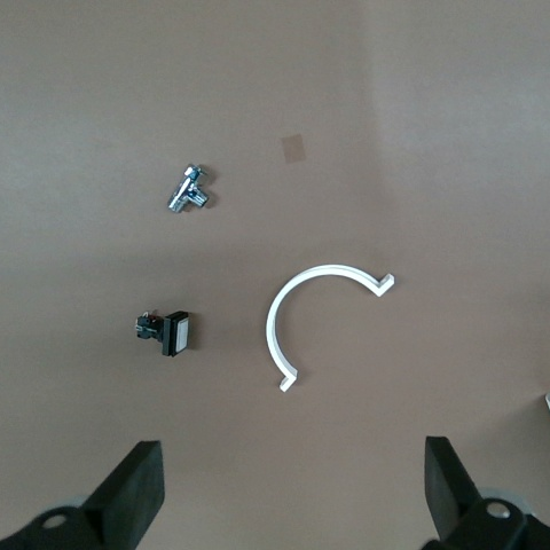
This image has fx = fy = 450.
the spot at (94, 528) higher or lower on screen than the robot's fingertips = lower
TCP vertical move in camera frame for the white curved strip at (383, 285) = up
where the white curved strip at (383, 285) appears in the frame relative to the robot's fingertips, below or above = above
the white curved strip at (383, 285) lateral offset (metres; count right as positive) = 0.08
